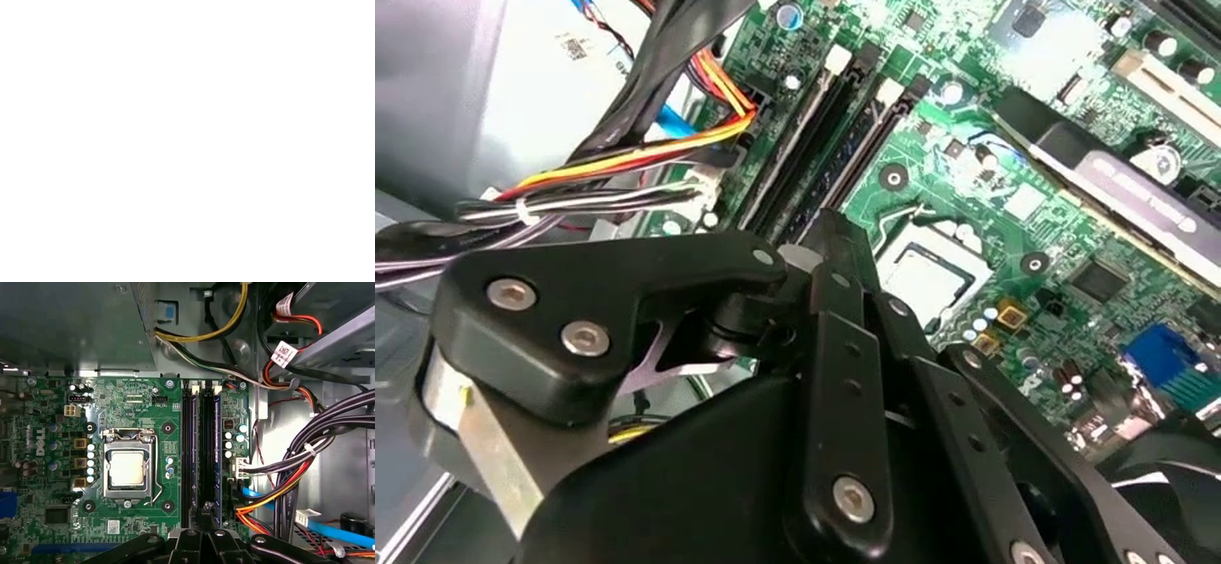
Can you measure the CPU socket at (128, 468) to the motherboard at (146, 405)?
6.3 cm
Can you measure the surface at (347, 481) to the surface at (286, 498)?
12.5 cm
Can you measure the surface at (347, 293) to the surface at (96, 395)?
22.2 cm
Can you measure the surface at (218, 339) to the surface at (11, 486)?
24.9 cm
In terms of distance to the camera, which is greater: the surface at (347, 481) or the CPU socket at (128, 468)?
the surface at (347, 481)
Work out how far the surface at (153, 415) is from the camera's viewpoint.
22.8 cm
